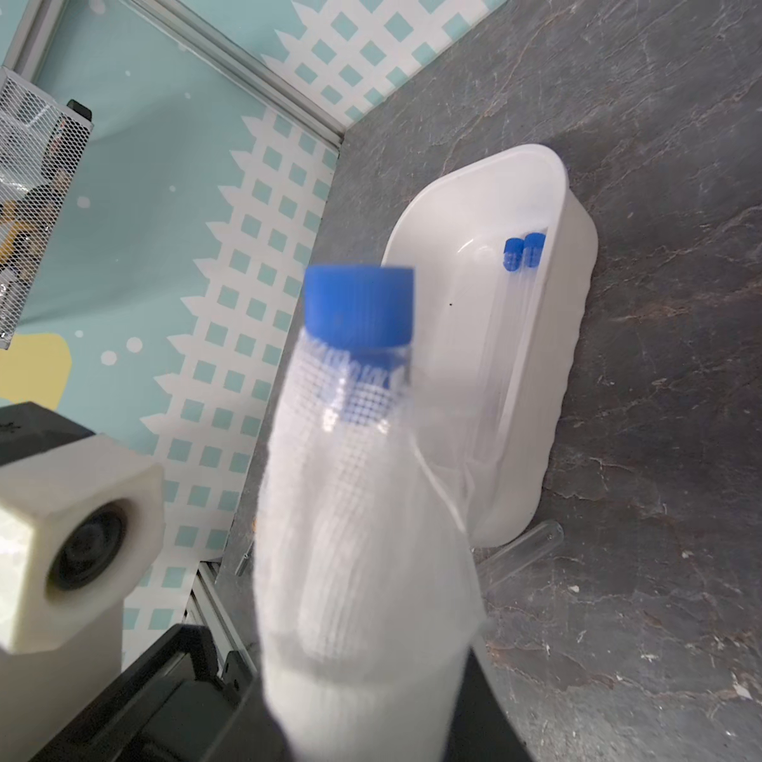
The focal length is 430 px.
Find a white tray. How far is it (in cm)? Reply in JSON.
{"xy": [567, 216], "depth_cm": 24.4}
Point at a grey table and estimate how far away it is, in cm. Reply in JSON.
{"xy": [755, 343], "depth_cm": 20.2}
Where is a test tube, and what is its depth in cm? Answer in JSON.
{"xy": [362, 390], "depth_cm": 6.1}
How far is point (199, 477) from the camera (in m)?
0.69
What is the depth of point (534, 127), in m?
0.36
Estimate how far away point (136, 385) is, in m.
0.64
